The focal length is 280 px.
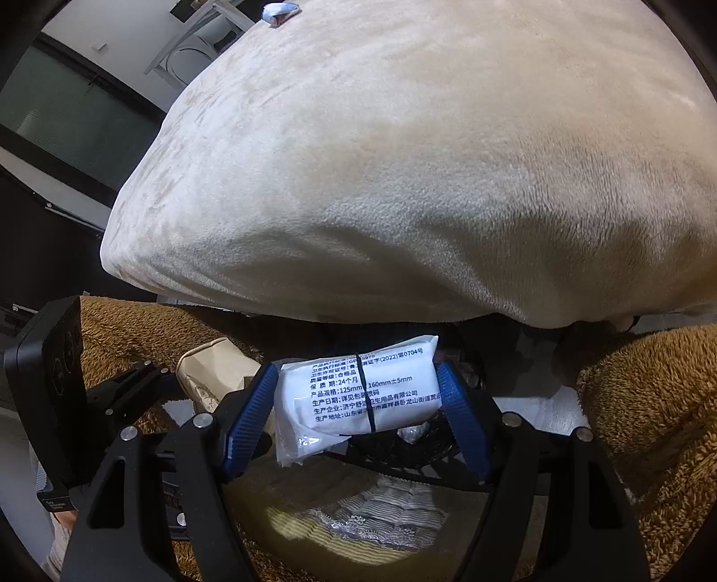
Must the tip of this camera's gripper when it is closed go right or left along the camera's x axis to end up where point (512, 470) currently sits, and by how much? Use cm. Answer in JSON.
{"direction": "right", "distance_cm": 3.9}

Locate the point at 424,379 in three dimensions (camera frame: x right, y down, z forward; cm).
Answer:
(2.8, 3.4, 10.6)

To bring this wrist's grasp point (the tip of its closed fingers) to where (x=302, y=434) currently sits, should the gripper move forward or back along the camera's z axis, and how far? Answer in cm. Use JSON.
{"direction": "back", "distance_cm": 2.7}

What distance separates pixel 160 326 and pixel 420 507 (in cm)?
39.4

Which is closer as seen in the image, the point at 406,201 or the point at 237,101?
the point at 406,201

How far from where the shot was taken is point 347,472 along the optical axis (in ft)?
1.169

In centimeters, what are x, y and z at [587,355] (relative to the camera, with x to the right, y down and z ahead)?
(27.3, 6.9, 23.2)

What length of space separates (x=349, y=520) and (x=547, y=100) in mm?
364

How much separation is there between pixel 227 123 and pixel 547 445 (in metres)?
0.241

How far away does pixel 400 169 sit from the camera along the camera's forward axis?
0.304 feet

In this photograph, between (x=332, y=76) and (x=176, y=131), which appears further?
(x=176, y=131)

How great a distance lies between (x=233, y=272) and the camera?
0.167 metres

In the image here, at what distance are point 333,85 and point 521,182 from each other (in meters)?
0.103

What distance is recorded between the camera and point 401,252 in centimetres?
11.4

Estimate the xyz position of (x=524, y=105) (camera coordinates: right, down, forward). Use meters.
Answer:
(0.062, -0.071, 0.068)

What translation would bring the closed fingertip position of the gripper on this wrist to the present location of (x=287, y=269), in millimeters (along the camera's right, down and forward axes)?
(-39, -52, 22)

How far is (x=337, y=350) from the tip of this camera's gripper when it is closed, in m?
0.397

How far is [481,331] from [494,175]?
1.420 ft

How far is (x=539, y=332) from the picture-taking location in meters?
0.405

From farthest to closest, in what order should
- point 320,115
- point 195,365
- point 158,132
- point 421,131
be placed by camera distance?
1. point 158,132
2. point 195,365
3. point 320,115
4. point 421,131

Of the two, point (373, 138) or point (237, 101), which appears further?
point (237, 101)

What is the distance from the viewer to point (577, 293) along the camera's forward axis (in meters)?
0.111

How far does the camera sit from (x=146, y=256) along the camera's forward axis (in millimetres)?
185

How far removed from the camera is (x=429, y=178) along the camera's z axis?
0.090 metres

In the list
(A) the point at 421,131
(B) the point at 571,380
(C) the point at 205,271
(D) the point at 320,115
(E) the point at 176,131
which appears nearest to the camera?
(A) the point at 421,131

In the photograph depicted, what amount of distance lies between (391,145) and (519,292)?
9.5cm

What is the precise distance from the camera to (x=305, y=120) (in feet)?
0.367
